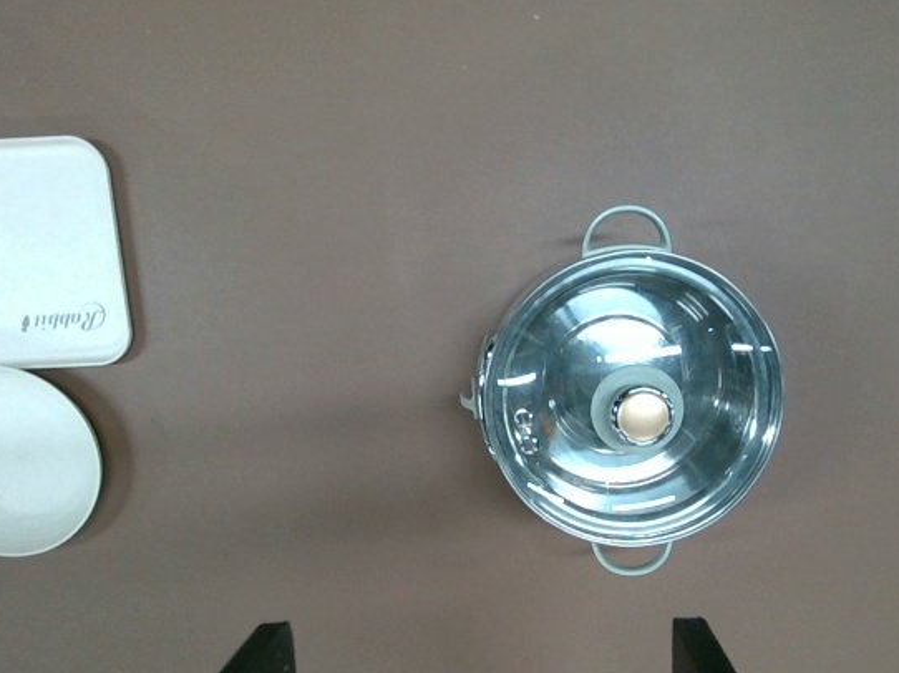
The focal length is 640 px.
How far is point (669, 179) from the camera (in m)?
0.613
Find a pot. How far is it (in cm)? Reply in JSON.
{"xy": [634, 411], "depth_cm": 47.4}
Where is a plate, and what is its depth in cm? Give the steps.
Pixel: (40, 461)
Endpoints: (47, 382), (47, 549)
Apparent size = 549 - 382 = 167 px
Physical size ≈ 17.8 cm
Depth = focal length · physical size / apparent size = 640 · 17.8 / 167 = 68.2 cm
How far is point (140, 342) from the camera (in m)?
0.647
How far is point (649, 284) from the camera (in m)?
0.562
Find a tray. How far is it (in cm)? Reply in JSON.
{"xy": [57, 246], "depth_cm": 62.7}
